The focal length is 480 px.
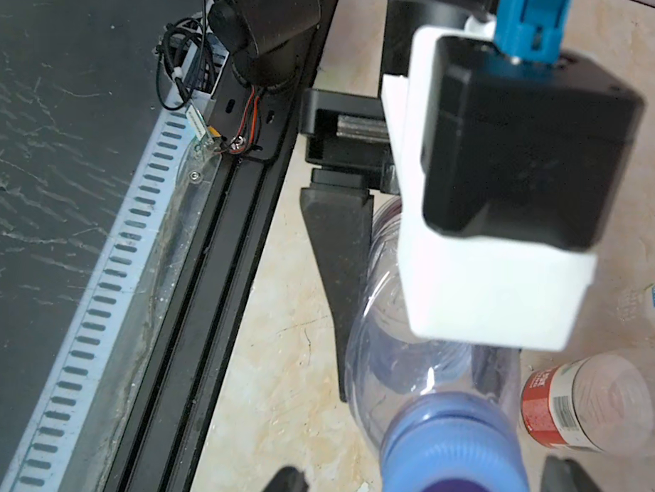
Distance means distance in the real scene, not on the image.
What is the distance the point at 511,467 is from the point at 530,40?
7.2 cm

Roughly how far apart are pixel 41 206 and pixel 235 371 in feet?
0.73

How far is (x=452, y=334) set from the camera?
3.25 inches

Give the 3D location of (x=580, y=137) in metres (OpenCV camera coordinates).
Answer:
(0.036, -0.015, 0.062)

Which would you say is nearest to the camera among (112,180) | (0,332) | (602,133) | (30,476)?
(602,133)

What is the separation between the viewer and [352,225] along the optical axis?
0.496ft

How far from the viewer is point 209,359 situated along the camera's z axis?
457 millimetres

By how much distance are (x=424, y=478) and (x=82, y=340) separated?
16.78 inches

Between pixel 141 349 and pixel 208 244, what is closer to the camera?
pixel 141 349

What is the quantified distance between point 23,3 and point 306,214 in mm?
540

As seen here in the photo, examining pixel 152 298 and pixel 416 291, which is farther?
pixel 152 298

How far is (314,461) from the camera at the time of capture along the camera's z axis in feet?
1.40

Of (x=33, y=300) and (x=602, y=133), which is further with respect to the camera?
(x=33, y=300)

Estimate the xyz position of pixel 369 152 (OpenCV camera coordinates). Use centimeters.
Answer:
(1.5, -3.0, 16.0)

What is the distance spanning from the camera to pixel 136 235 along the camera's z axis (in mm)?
479

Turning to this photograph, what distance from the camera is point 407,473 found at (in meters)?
0.09

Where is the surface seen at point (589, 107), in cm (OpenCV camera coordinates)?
(3.7, -1.8, 6.1)

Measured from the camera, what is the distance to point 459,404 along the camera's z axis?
102mm

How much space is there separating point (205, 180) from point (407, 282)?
434 mm

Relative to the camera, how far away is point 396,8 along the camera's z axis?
0.522 feet

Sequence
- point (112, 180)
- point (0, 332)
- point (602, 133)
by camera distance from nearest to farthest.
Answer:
point (602, 133), point (0, 332), point (112, 180)

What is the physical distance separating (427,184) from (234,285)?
0.41 m

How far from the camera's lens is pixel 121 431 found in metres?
0.44
